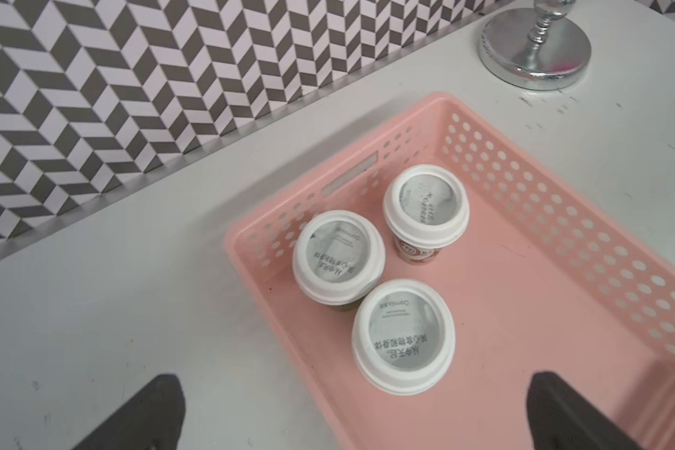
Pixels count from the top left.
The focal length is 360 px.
camera depth of the yogurt tub located at x=425, y=195: 12.5 inches
end effector lateral offset to the pink basket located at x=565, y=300: 8.3 inches to the right
the pink basket approach depth from the gripper tips: 7.2 inches
side shift to align with the yogurt tub located at x=425, y=195: 3.2 inches to the right
